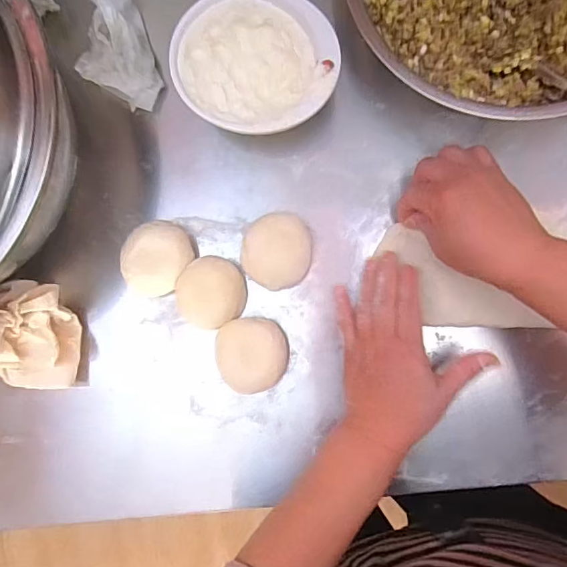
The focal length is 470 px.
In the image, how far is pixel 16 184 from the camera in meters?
0.353

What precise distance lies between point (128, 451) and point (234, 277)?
0.877 feet

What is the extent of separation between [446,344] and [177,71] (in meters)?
0.333

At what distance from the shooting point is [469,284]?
409 mm

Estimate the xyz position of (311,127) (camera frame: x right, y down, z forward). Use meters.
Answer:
(0.026, -0.147, 0.442)

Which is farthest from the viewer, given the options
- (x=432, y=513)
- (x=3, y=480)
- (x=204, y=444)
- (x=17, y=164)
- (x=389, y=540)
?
(x=432, y=513)

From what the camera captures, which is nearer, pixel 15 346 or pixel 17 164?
pixel 17 164

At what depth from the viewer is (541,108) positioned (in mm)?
354

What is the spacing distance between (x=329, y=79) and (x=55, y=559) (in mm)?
1485

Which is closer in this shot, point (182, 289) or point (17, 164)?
point (17, 164)

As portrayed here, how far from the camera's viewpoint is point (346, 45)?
17.10 inches

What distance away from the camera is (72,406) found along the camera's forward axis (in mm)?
497

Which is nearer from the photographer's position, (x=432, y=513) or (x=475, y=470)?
(x=475, y=470)

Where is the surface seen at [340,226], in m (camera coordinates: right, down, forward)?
(0.053, -0.053, 0.439)

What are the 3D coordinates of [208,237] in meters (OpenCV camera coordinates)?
(-0.072, -0.045, 0.451)

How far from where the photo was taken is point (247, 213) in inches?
17.53

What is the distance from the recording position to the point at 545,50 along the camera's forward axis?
399 millimetres

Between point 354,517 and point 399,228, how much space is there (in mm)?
242

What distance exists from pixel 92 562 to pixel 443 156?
1.450 meters

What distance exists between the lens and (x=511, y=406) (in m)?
0.434

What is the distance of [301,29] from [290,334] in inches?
10.36

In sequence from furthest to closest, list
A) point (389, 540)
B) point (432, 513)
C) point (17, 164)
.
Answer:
point (432, 513), point (389, 540), point (17, 164)

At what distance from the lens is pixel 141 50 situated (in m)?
0.442
